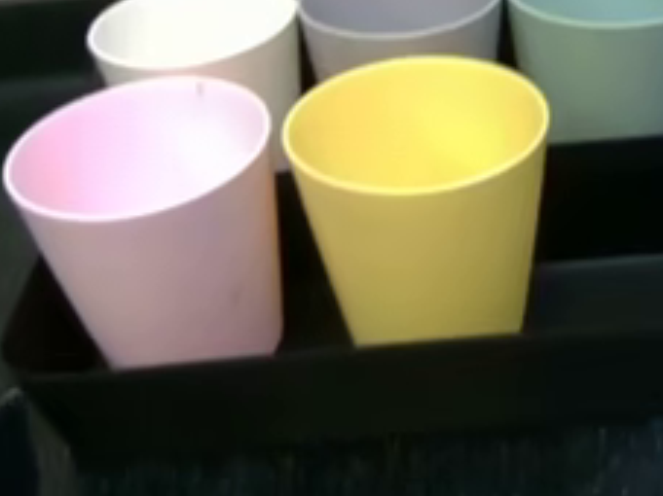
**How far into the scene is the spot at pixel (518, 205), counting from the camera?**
Maybe 10.0 in.

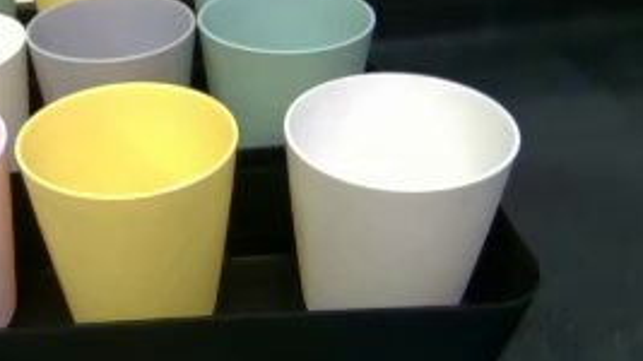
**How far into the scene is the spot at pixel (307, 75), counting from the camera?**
Maybe 12.9 in.

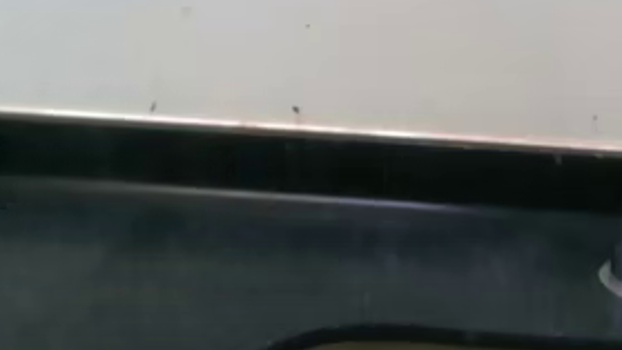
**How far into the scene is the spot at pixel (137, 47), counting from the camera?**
Maybe 20.0 in.

